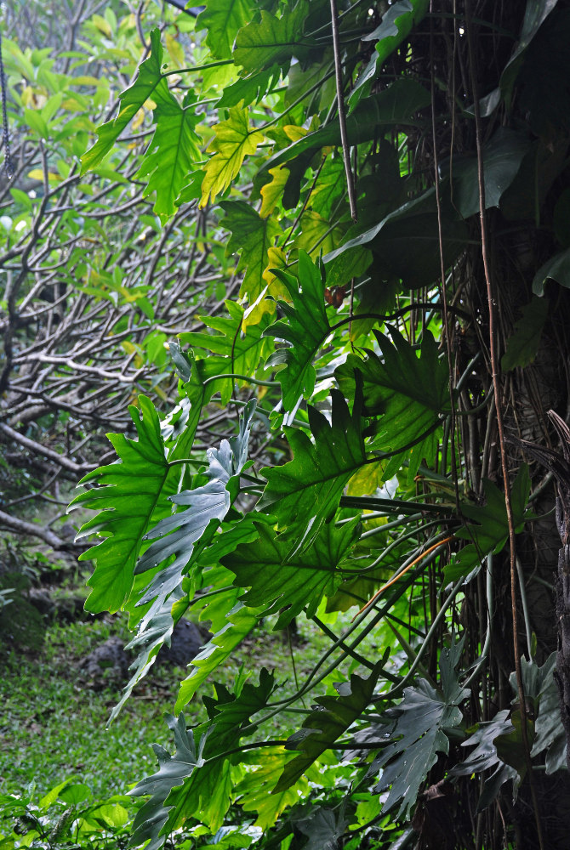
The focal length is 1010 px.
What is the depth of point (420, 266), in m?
2.00
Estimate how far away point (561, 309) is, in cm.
197.6
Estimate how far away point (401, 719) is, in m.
1.85
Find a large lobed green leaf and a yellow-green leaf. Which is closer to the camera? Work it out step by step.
Large lobed green leaf: pixel (123, 508), depth ≈ 199.8 cm
Yellow-green leaf: pixel (229, 152), depth ≈ 234.5 cm
Comparison: 199.8 < 234.5
Closer to the camera: large lobed green leaf
